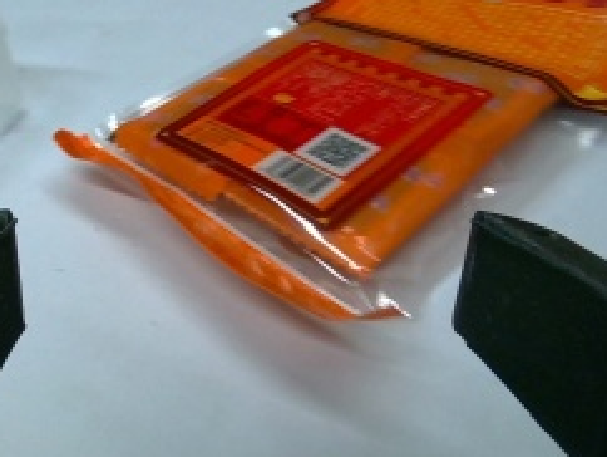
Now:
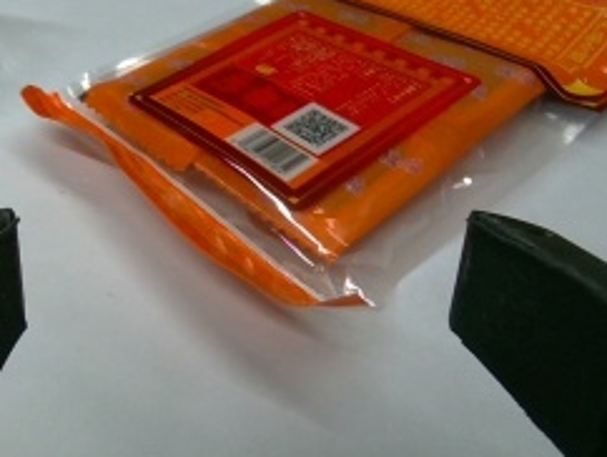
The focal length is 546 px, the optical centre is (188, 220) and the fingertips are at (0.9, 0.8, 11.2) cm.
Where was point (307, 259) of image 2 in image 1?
[341, 276]
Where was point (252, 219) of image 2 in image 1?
[284, 242]
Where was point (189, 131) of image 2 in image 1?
[216, 162]
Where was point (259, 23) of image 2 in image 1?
[274, 55]
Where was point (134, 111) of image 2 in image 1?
[161, 147]
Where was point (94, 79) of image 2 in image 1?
[120, 119]
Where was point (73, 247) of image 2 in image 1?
[113, 279]
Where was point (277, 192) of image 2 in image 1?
[306, 214]
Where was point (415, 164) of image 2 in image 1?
[436, 178]
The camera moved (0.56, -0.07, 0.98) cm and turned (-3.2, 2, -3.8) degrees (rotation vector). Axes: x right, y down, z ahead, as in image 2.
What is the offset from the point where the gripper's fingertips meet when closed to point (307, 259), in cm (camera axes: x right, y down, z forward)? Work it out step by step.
In image 1: (341, 276)
Lens distortion: small
Corrected for the turn = (341, 276) rotated by (3.2, -2, 3.8) degrees = (317, 254)
Disparity in x = 317 − 307 = 10 px
Pixels from centre = 317 − 188 = 129 px
Depth = (focal length × move right − pixels from centre × move ahead) / disparity = (546 × 0.56 − 129 × 0.98) / 10 = (305.76 − 126.42) / 10 = 179.34 / 10 = 17.9 cm
Right of the camera = (x − centre x) × depth / focal length = (307 − 188) × 17.9 / 546 = 3.9 cm
Down from the camera = (y − centre y) × depth / focal length = (259 − 220) × 17.9 / 546 = 1.3 cm
Offset = (right, down, depth) − fingertips = (3.9, 1.3, 17.9) − (0.9, 0.8, 11.2) = (3.0, 0.5, 6.7) cm
Between the fingers? no
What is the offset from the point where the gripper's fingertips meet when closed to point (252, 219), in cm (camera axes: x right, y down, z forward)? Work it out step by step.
In image 1: (284, 242)
Lens distortion: small, but the point shifts too little to triangulate reliably
Depth by eye ≈ 19.3 cm
Right of the camera = (x − centre x) × depth / focal length = (252 − 188) × 19.3 / 546 = 2.3 cm
Down from the camera = (y − centre y) × depth / focal length = (219 − 220) × 19.3 / 546 = 0.0 cm
Offset = (right, down, depth) − fingertips = (2.3, 0.0, 19.3) − (0.9, 0.8, 11.2) = (1.4, -0.8, 8.1) cm
Between the fingers? no
